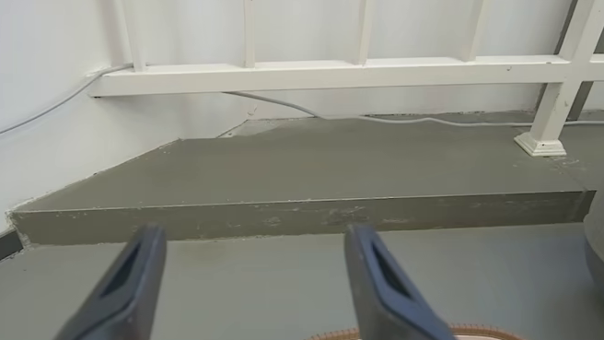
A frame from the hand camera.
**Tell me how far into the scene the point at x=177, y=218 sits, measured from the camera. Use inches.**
I'd estimate 30.1 in.

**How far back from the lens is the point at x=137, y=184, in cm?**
80.8 cm.

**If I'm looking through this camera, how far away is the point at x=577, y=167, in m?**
About 0.935 m.

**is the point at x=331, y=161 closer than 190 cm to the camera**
Yes.

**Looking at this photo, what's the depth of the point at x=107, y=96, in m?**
About 0.767 m from the camera.

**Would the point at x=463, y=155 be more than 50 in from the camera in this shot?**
No.

